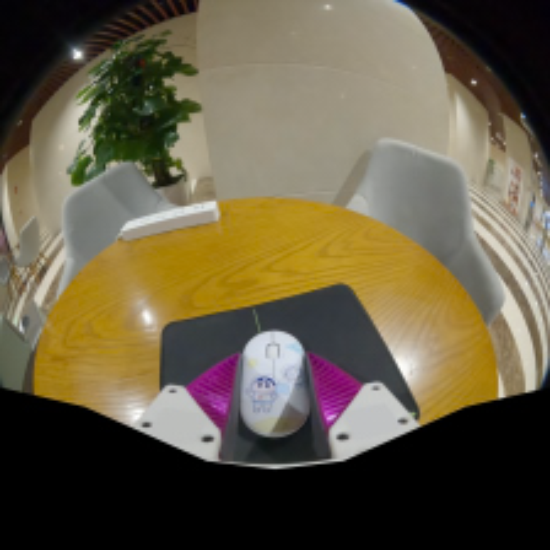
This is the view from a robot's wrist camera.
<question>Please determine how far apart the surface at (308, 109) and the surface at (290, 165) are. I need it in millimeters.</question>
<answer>266</answer>
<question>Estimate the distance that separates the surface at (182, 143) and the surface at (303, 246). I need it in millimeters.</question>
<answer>3449</answer>
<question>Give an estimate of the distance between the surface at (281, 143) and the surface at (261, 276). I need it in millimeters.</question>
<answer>694</answer>
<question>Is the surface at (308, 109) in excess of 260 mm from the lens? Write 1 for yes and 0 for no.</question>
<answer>1</answer>
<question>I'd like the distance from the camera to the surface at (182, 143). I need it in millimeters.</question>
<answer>2696</answer>
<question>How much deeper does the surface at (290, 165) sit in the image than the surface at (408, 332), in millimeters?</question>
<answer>609</answer>
